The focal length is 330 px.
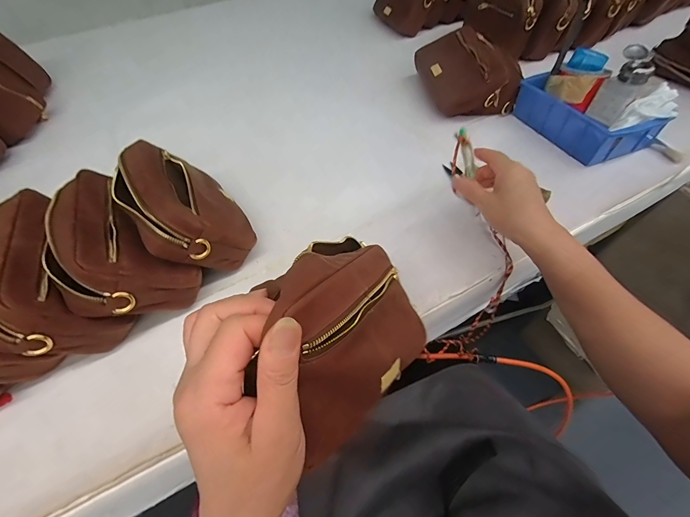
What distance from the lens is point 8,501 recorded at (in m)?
0.287

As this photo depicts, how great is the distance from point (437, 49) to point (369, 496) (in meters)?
0.765

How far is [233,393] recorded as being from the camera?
160 mm

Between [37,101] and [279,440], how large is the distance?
90.7 cm

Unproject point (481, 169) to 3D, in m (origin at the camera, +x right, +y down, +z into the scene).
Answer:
(0.177, -0.115, 0.422)

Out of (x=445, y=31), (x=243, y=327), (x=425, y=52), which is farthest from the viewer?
(x=445, y=31)

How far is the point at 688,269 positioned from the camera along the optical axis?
61.3 centimetres

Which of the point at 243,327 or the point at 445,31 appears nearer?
the point at 243,327

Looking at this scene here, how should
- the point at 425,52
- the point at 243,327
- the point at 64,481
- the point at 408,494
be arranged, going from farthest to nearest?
the point at 425,52
the point at 408,494
the point at 64,481
the point at 243,327

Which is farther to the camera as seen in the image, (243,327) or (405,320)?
(405,320)

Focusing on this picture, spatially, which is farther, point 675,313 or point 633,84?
point 675,313

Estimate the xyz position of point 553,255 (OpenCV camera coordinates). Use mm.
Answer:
(218, -3, 340)

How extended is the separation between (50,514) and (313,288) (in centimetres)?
32.0

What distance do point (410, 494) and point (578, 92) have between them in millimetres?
657

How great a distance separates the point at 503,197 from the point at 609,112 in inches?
13.84

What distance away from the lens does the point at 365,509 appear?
0.398 m

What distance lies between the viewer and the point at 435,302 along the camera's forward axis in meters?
0.387

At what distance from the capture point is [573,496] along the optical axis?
373mm

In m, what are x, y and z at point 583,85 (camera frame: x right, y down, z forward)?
(0.392, -0.285, 0.537)

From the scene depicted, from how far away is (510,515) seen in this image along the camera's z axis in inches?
14.57

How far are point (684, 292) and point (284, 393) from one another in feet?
2.806

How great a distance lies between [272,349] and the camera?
0.159 metres

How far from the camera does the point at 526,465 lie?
0.406 m
